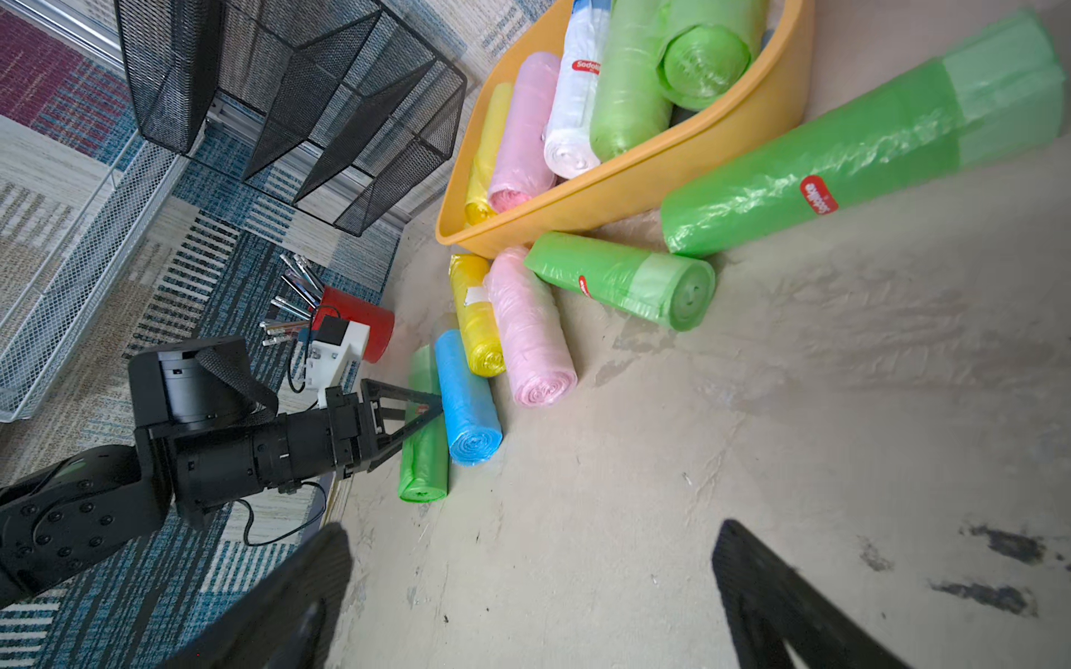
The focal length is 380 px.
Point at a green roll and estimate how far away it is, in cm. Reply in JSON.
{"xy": [660, 286], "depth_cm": 21.8}
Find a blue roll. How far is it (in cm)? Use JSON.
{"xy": [474, 428], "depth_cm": 32.2}
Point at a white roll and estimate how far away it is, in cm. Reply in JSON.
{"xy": [570, 156], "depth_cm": 28.0}
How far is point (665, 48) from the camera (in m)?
0.20
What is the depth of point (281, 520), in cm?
66.9
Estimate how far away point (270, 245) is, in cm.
69.9
